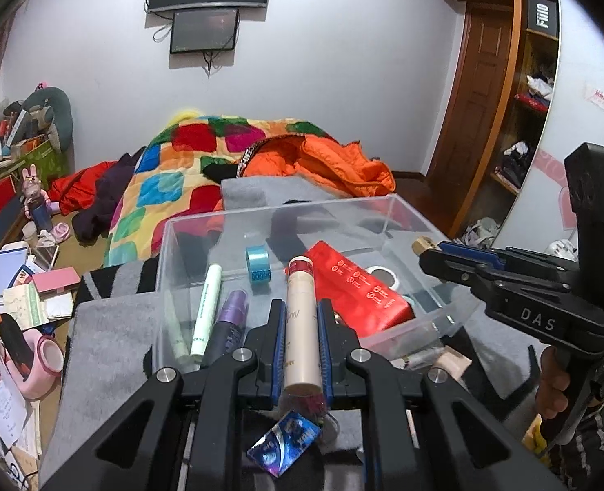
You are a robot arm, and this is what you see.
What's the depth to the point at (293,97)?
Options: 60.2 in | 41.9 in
60.2 in
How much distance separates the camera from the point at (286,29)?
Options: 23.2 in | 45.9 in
45.9 in
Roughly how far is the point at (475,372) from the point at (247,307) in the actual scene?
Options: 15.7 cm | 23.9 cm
23.9 cm
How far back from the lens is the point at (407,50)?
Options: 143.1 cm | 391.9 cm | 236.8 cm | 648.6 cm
143.1 cm
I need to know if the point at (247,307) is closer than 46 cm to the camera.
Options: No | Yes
Yes
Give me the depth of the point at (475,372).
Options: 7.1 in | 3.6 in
7.1 in
